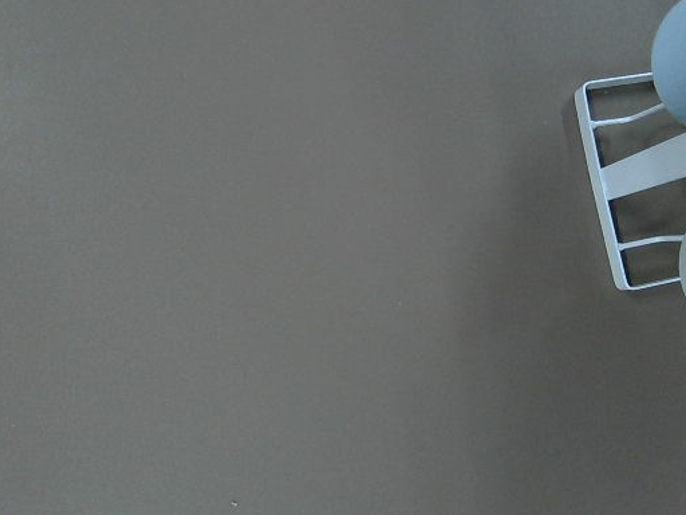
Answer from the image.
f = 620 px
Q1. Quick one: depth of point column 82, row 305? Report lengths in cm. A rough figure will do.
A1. 38 cm.

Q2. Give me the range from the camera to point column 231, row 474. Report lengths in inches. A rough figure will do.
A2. 15 in.

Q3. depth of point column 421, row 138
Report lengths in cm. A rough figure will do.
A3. 40 cm.

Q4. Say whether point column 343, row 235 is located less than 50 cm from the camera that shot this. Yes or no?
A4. Yes.

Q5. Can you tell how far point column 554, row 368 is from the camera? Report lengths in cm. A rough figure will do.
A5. 40 cm.

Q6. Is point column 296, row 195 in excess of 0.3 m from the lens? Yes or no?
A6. Yes.

